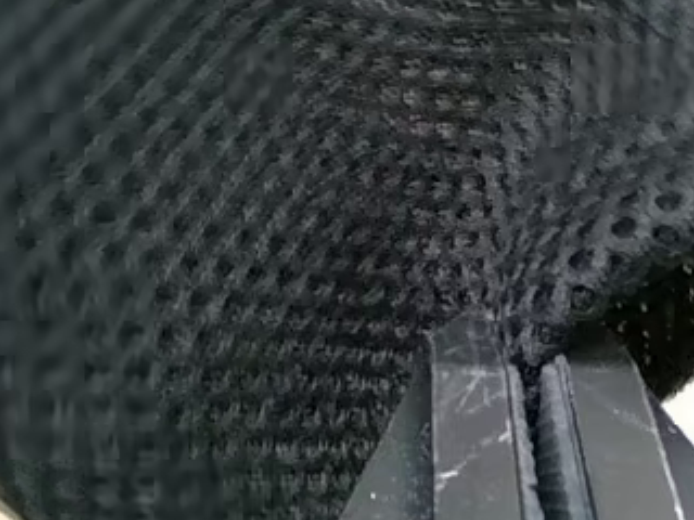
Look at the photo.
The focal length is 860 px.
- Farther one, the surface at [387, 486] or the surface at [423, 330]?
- The surface at [423, 330].
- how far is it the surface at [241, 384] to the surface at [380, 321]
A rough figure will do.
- Roughly 0.02 meters.
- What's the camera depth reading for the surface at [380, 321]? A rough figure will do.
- Roughly 0.11 meters.
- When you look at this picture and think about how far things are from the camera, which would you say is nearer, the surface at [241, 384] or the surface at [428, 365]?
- The surface at [428, 365].
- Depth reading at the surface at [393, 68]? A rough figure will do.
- Roughly 0.11 meters.
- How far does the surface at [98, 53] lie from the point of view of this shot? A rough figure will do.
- Roughly 0.10 meters.
